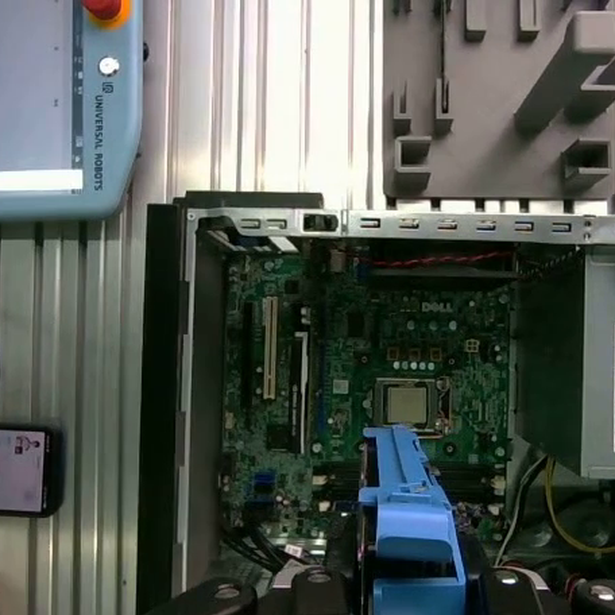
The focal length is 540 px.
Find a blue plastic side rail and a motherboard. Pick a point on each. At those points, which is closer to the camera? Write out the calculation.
Blue plastic side rail: pixel (418, 612), depth ≈ 11.7 cm
Motherboard: pixel (335, 354), depth ≈ 45.7 cm
Compare the depths: 11.7 < 45.7
Closer to the camera: blue plastic side rail
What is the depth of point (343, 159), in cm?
47.7
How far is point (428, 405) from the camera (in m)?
0.451
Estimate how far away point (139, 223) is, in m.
0.476
